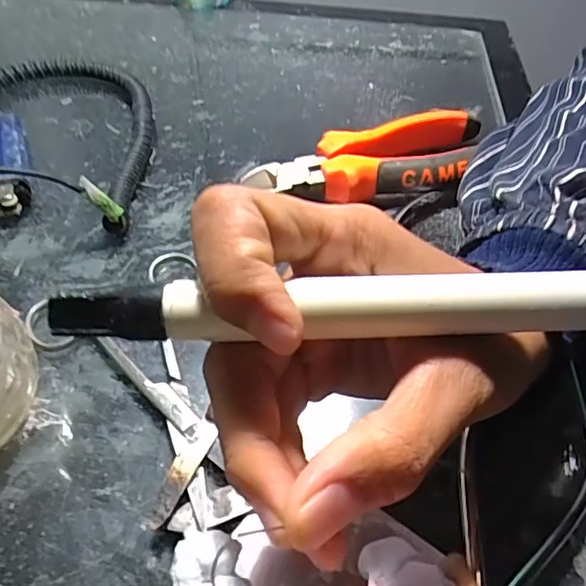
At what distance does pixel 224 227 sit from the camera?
0.12 meters

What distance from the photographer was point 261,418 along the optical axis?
0.12m

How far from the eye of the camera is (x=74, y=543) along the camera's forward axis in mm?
188

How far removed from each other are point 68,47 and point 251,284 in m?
0.40

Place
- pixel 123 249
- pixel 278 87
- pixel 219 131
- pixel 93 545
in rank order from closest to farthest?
pixel 93 545, pixel 123 249, pixel 219 131, pixel 278 87

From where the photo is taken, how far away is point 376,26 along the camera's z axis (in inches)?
18.04

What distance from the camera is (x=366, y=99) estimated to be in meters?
0.38

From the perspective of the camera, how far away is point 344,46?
0.43 m

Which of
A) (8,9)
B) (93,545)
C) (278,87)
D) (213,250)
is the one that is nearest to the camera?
(213,250)

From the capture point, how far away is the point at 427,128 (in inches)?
12.79

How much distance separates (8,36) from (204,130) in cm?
20.2

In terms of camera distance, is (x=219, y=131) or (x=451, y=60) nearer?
(x=219, y=131)

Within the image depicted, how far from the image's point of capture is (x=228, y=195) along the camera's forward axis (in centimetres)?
12.6

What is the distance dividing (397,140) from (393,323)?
0.724 feet

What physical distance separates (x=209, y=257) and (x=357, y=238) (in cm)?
4.0

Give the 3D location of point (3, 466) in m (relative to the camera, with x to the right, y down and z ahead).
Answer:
(-0.109, 0.066, 0.206)

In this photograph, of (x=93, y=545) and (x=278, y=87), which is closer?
(x=93, y=545)

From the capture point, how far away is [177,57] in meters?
0.42

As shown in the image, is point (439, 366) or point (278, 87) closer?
point (439, 366)

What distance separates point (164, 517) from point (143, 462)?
0.094ft

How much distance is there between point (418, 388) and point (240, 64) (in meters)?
0.35

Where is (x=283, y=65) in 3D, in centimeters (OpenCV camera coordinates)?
(-0.7, -17.1, 41.0)

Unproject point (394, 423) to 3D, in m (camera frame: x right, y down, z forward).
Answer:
(0.023, 0.029, 0.117)
